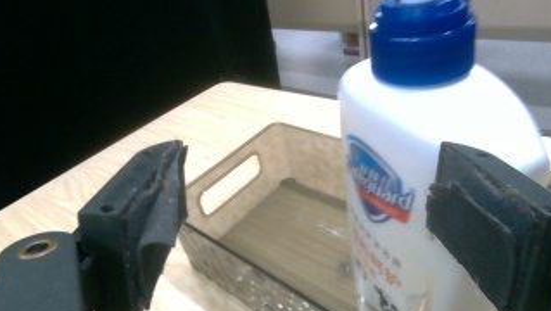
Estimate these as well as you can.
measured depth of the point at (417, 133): 0.13 m
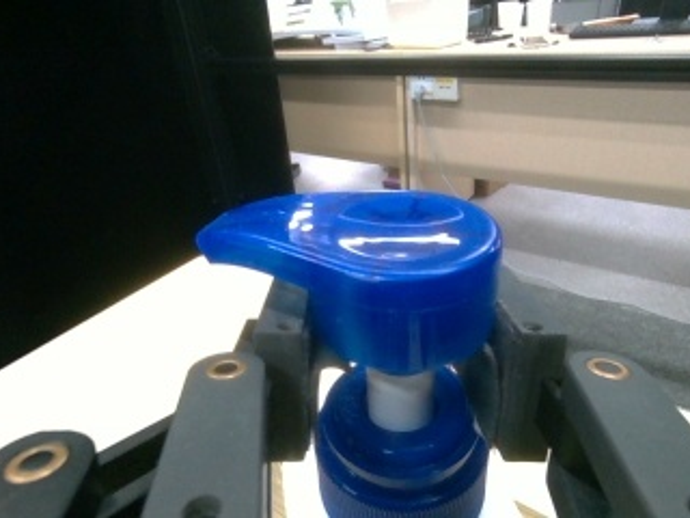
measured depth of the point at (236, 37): 1.26 m
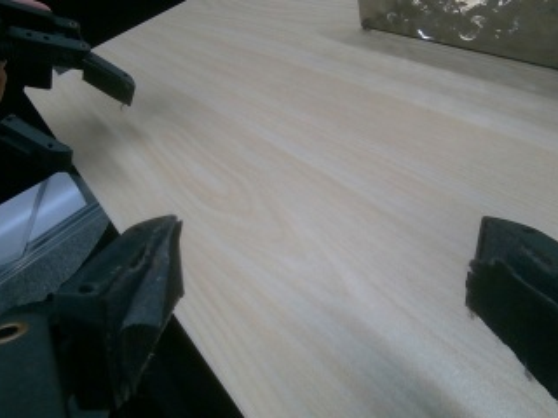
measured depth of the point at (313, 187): 0.22 m
